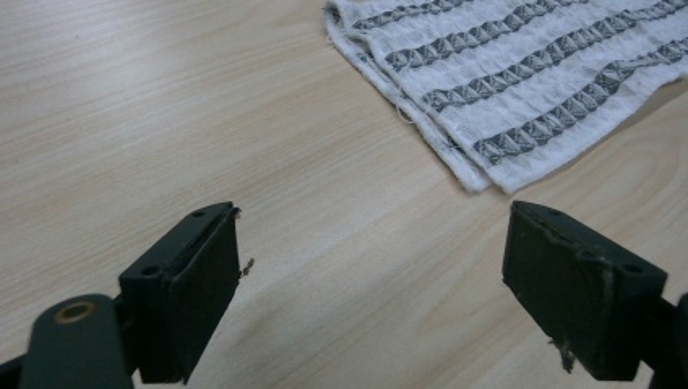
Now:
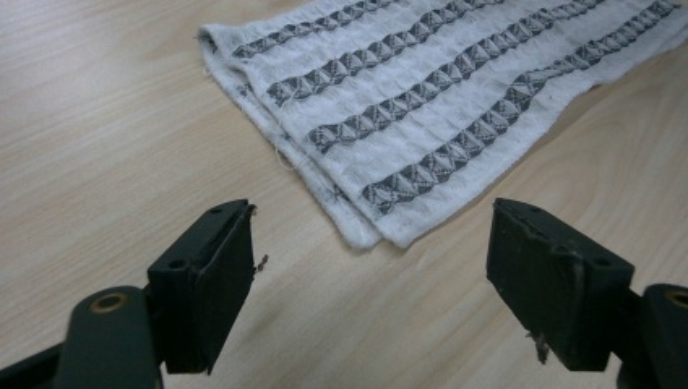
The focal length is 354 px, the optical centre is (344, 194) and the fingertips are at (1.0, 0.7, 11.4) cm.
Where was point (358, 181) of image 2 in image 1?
[470, 136]
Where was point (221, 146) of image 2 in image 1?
[348, 100]
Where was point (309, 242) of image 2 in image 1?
[429, 181]
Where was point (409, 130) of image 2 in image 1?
[510, 101]
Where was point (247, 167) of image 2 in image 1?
[370, 119]
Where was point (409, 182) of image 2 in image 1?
[514, 141]
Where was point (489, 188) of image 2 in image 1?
[581, 155]
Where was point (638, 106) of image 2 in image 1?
out of view
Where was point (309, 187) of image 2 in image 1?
[426, 138]
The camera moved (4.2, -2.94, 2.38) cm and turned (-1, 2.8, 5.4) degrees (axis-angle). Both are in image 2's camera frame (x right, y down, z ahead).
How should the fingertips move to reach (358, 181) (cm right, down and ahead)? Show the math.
In image 1: (470, 136)
Lens distortion: small
Corrected for the turn = (470, 136) rotated by (1, -2.8, -5.4) degrees = (445, 120)
Parallax in x = 445 − 358 = 87 px
Pixels from centre = 445 − 344 = 101 px
Depth = (focal length × move right − pixels from centre × move ahead) ÷ parallax = (354 × 4.2 − 101 × 2.38) ÷ 87 = (1486.8 − 240.38) ÷ 87 = 1246.42 ÷ 87 = 14.3 cm
Right of the camera = (x − centre x) × depth ÷ focal length = (358 − 344) × 14.3 ÷ 354 = 0.6 cm
Down from the camera = (y − centre y) × depth ÷ focal length = (181 − 194) × 14.3 ÷ 354 = -0.5 cm
Offset = (right, down, depth) − fingertips = (0.6, -0.5, 14.3) − (1.0, 0.7, 11.4) = (-0.4, -1.2, 2.9) cm
Between the fingers? no
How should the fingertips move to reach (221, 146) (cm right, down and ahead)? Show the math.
In image 1: (348, 100)
Lens distortion: small
Corrected for the turn = (348, 100) rotated by (1, -2.8, -5.4) degrees = (321, 94)
Parallax in x = 321 − 221 = 100 px
Pixels from centre = 321 − 344 = -23 px
Depth = (focal length × move right − pixels from centre × move ahead) ÷ parallax = (354 × 4.2 − (-23) × 2.38) ÷ 100 = (1486.8 − (-54.74)) ÷ 100 = 1541.54 ÷ 100 = 15.4 cm
Right of the camera = (x − centre x) × depth ÷ focal length = (221 − 344) × 15.4 ÷ 354 = -5.4 cm
Down from the camera = (y − centre y) × depth ÷ focal length = (146 − 194) × 15.4 ÷ 354 = -2.1 cm
Offset = (right, down, depth) − fingertips = (-5.4, -2.1, 15.4) − (1.0, 0.7, 11.4) = (-6.4, -2.8, 4.0) cm
Between the fingers? no
